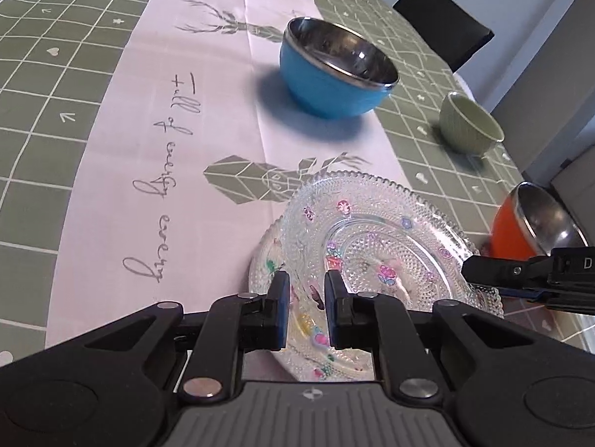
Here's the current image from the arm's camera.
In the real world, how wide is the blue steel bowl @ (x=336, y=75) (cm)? 11.0 cm.
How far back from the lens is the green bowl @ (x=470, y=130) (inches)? 16.7 in.
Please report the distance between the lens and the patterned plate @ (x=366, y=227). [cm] 21.2 cm.
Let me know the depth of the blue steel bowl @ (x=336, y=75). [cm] 31.3 cm.
